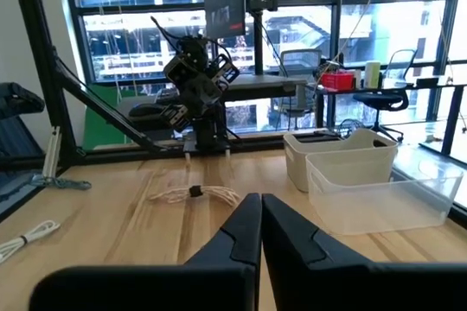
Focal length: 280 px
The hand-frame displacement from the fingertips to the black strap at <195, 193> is 3.5in left, 7.5in down and 14.3in forward.
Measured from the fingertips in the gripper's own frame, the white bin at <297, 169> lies 4.0in right, 6.1in down and 15.3in forward.
